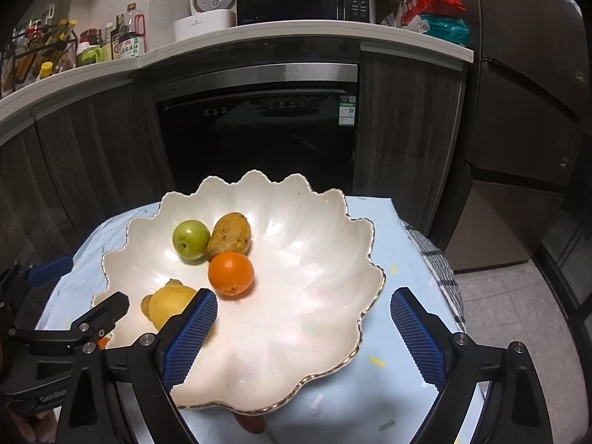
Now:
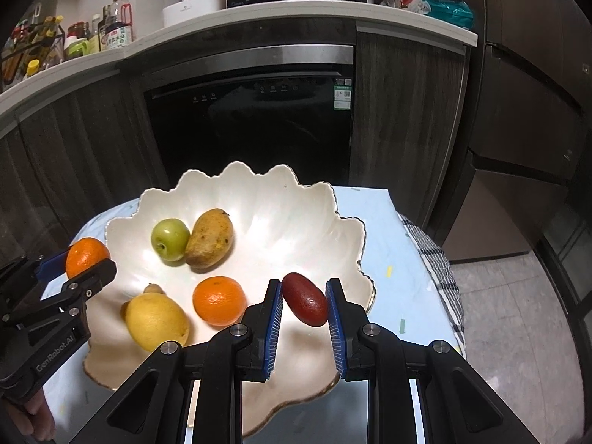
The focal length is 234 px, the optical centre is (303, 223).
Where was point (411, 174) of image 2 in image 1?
[411, 186]
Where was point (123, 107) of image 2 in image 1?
[135, 116]
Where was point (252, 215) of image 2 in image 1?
[268, 219]
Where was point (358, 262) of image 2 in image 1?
[368, 255]
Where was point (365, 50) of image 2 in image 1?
[368, 68]
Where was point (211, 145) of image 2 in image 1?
[220, 157]
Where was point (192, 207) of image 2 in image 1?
[211, 210]
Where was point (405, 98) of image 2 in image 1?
[406, 114]
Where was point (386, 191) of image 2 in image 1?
[389, 200]
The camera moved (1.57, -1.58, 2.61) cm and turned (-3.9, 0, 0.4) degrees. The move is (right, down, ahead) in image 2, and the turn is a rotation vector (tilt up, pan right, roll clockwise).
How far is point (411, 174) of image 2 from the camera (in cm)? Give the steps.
Match in image 1: (411, 186)
Lens distortion: too large to triangulate
Estimated depth ≈ 68.0 cm
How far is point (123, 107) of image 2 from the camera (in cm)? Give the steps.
Match in image 1: (135, 116)
Lens distortion: too large to triangulate
Estimated depth ≈ 45.8 cm
